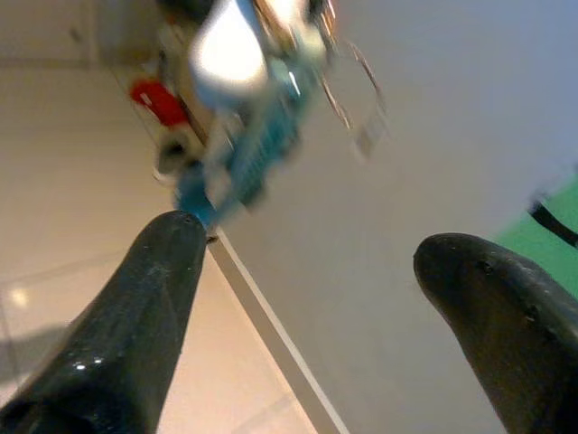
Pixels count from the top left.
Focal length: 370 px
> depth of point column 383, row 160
About 579 millimetres from the camera.
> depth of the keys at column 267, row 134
About 107 millimetres from the camera.
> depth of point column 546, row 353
About 61 millimetres from the camera.
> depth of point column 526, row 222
About 433 millimetres from the camera.
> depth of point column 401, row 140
About 547 millimetres from the camera.
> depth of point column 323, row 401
About 848 millimetres from the camera.
